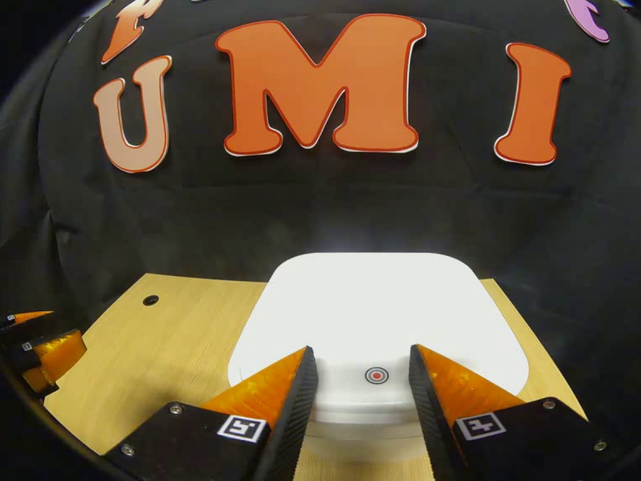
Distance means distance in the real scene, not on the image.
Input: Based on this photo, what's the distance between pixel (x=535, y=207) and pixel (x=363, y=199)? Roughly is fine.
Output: 381mm
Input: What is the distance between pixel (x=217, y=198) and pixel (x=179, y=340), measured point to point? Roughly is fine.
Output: 368mm
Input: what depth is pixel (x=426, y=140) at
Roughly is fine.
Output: 394mm
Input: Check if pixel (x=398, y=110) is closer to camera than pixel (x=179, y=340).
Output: yes
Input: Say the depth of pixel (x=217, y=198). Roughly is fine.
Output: 528mm
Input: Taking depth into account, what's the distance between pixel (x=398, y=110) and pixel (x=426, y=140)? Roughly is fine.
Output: 77mm
